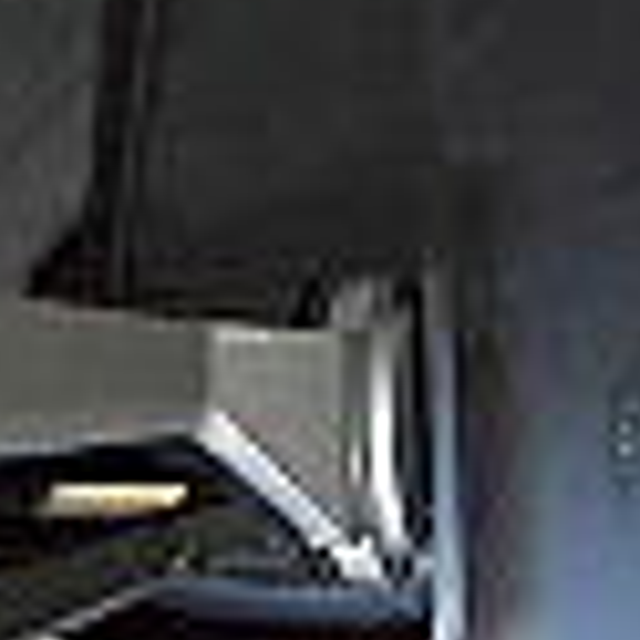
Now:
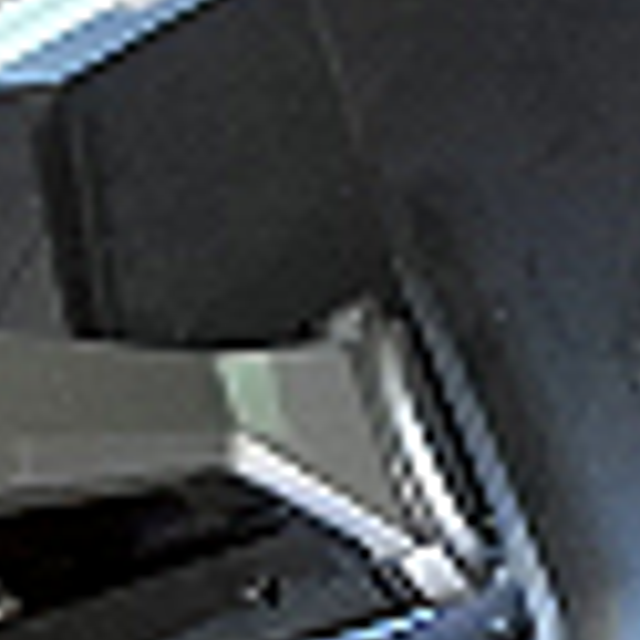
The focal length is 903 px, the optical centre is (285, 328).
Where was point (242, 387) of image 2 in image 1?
[230, 364]
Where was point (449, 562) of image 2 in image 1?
[375, 562]
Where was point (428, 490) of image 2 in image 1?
[377, 484]
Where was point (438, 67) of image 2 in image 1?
[536, 53]
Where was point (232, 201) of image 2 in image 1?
[287, 114]
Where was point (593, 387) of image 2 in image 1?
[572, 427]
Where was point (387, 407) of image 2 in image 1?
[368, 400]
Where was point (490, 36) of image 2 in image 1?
[599, 39]
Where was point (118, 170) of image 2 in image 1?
[183, 40]
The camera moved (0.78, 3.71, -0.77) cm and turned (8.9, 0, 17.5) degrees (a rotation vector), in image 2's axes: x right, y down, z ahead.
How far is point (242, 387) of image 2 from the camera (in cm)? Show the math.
Same point in image 1: (230, 364)
Lens distortion: small
Without the rotation = (230, 364) rotated by (-8.9, 0, -17.5) degrees = (264, 520)
Parallax in y = 520 - 387 = 133 px
Pixels from centre = 520 - 328 = 192 px
Depth = (focal length × move down - pixels from centre × move ahead) / parallax = (903 × 3.71 - 192 × (-0.77)) / 133 = (3350.13 - (-147.84)) / 133 = 3497.97 / 133 = 26.3 cm
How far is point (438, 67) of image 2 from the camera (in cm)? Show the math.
Same point in image 1: (536, 53)
Lens distortion: small
Without the rotation = (536, 53) rotated by (-8.9, 0, -17.5) degrees = (456, 139)
Parallax in y = 139 - 67 = 72 px
Pixels from centre = 139 - 328 = -189 px
Depth = (focal length × move down - pixels from centre × move ahead) / parallax = (903 × 3.71 - (-189) × (-0.77)) / 72 = (3350.13 - 145.53) / 72 = 3204.6 / 72 = 44.5 cm
